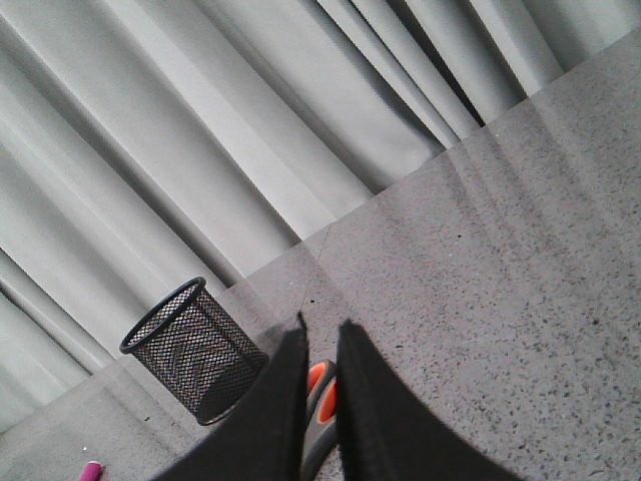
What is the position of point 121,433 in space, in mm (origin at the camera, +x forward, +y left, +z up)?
(543, 222, -223)

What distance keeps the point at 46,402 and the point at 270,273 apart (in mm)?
614

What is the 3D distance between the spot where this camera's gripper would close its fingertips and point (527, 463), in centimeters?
12.7

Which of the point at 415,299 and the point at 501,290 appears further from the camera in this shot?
the point at 415,299

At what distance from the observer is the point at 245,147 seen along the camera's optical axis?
683 millimetres

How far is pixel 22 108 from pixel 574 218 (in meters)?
0.719

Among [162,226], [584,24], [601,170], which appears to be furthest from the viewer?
[162,226]

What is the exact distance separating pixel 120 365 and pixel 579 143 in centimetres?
75.2

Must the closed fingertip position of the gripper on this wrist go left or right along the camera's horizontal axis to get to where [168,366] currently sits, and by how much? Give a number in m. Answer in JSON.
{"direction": "left", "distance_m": 0.128}

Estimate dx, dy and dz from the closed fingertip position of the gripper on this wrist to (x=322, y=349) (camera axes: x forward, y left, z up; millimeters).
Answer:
(278, 2, -64)

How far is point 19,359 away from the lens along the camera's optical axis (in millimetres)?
929

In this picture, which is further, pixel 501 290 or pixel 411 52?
pixel 411 52

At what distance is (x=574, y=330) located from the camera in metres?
0.237

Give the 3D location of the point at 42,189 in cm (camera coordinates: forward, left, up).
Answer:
(78.8, 44.9, 6.4)

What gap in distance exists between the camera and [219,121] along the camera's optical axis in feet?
2.210

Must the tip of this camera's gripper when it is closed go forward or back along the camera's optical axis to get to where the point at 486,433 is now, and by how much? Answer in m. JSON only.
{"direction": "forward", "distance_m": 0.104}

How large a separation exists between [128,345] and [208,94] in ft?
1.182

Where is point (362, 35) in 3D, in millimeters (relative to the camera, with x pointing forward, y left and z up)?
(609, -47, 240)

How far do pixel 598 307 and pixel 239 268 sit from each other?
0.591 m

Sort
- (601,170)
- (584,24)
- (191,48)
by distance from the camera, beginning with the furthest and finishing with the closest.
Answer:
1. (191,48)
2. (584,24)
3. (601,170)

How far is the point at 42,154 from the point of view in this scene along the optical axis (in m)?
0.717

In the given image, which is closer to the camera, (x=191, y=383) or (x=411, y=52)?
(x=191, y=383)

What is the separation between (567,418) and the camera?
0.201 meters

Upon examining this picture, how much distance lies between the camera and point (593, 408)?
7.75 inches

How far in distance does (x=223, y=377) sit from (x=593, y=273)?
0.972 feet

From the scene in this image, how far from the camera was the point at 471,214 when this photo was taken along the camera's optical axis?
0.422 metres

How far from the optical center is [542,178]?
39.1cm
